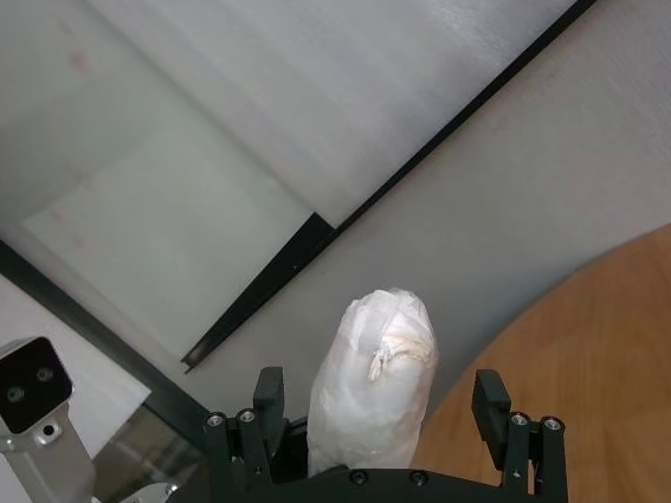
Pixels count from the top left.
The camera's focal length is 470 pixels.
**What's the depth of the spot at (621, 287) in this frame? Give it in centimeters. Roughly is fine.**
Estimated at 49 cm.

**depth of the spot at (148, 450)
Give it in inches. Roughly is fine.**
Somewhere near 88 in.

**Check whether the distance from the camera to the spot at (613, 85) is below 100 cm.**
yes

